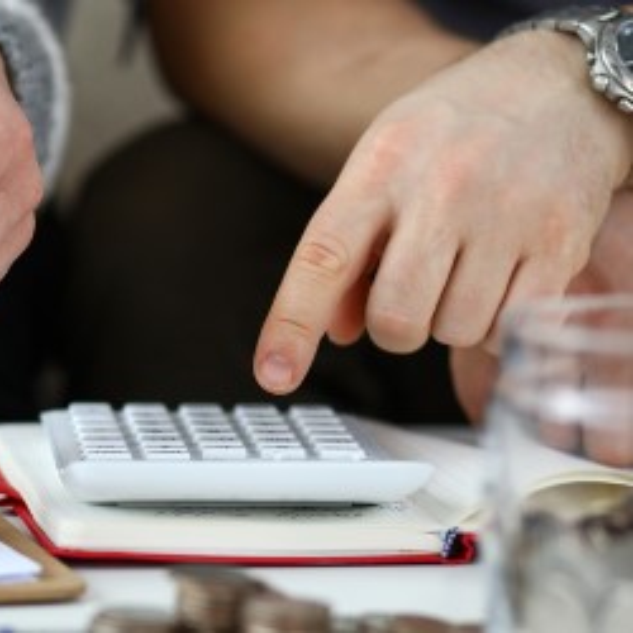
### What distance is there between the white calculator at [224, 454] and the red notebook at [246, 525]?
35 mm

